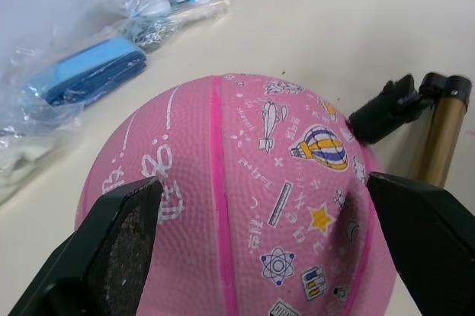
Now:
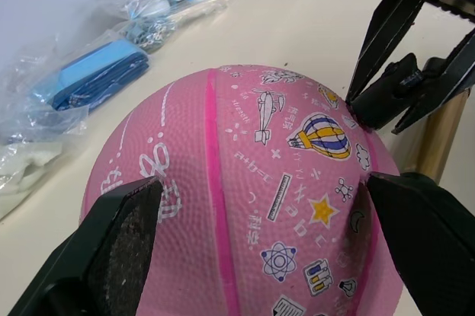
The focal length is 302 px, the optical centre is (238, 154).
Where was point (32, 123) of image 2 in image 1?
[25, 117]
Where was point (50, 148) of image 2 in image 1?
[42, 142]
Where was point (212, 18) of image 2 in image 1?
[212, 21]
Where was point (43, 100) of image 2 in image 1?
[37, 94]
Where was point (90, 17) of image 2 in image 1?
[89, 13]
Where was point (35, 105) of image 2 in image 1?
[29, 99]
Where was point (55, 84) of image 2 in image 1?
[50, 78]
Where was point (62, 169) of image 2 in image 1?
[53, 165]
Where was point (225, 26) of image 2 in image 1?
[225, 30]
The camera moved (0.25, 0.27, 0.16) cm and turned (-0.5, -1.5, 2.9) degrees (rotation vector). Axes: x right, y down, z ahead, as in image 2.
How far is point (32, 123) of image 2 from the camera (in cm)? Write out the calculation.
Same point in image 1: (25, 117)
Lens distortion: small
Without the rotation = (25, 117) rotated by (0.5, 1.5, -2.9) degrees = (35, 125)
Shift in x = 35 - 32 = 3 px, too small to triangulate
Depth ≈ 39.5 cm
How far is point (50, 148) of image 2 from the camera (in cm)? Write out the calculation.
Same point in image 1: (42, 142)
Lens distortion: small
Without the rotation = (42, 142) rotated by (0.5, 1.5, -2.9) degrees = (53, 149)
Shift in x = 53 - 50 = 3 px, too small to triangulate
Depth ≈ 38.0 cm
